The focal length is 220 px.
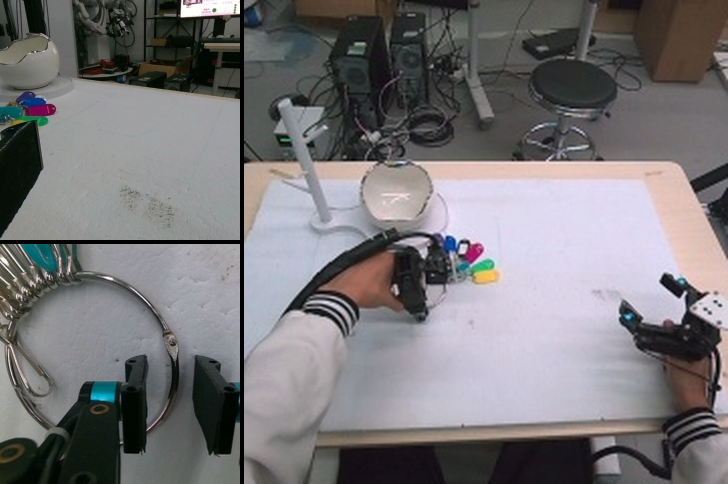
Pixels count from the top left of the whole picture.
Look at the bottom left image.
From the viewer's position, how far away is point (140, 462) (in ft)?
0.404

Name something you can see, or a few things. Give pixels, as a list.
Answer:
- metal key ring [173,350]

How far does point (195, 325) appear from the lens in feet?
0.326

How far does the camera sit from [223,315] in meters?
0.096

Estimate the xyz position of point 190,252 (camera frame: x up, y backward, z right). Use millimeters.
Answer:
(48, -92, 31)

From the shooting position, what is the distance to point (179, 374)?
10.7 cm

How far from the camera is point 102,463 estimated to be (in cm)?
5.0

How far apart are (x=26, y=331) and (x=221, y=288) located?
0.312ft

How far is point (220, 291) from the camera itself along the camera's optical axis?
0.093 metres

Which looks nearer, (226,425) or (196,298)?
(226,425)

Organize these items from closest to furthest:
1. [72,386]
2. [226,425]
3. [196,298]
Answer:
1. [226,425]
2. [196,298]
3. [72,386]

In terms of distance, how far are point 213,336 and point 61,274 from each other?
0.240 feet

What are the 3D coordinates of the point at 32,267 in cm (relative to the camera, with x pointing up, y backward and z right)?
(4.1, -9.9, -3.6)

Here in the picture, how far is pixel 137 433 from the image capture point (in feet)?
0.228

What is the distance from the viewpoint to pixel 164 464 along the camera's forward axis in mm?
121

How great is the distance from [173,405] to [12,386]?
85 mm

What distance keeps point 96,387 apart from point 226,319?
0.066 metres

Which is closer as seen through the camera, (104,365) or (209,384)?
(209,384)
